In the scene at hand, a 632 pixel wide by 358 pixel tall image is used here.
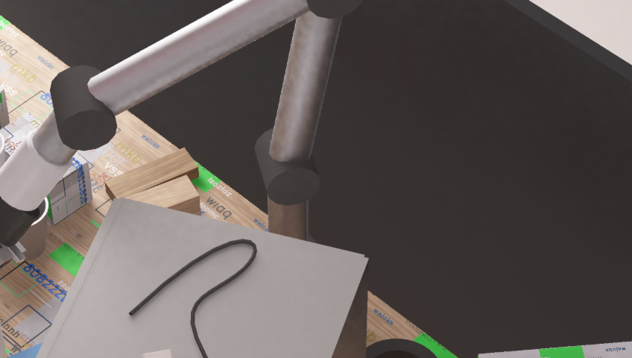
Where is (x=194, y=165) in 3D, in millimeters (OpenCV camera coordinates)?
(-159, -17, 2741)

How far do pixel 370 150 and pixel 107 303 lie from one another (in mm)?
633

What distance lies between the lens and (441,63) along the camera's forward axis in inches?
98.77

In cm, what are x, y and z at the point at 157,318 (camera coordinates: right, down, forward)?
(-16.5, 14.5, 218.8)

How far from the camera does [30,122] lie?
271.9 centimetres

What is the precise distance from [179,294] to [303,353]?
153 millimetres

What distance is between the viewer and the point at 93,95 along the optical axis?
232.0 cm

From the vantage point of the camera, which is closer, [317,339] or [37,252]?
[317,339]

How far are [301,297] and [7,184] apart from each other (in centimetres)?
40.2

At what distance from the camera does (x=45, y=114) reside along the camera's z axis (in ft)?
9.287

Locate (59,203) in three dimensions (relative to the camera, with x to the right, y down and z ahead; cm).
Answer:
(-32.7, 3.1, 267.9)

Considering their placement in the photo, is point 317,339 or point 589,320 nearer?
point 317,339

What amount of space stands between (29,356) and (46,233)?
8.18 inches

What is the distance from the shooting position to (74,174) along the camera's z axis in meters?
2.667

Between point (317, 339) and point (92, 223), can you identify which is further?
point (92, 223)

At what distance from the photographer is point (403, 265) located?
2.843 metres

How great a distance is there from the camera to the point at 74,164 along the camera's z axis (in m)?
2.671

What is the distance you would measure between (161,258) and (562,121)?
49.6cm

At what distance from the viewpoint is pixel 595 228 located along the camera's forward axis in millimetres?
2469

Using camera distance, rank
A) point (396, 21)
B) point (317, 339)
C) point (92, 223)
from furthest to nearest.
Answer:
point (92, 223) > point (396, 21) > point (317, 339)

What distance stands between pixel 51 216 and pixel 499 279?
0.578 m

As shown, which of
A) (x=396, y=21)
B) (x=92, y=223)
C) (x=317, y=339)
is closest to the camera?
(x=317, y=339)

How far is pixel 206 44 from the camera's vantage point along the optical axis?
7.524ft
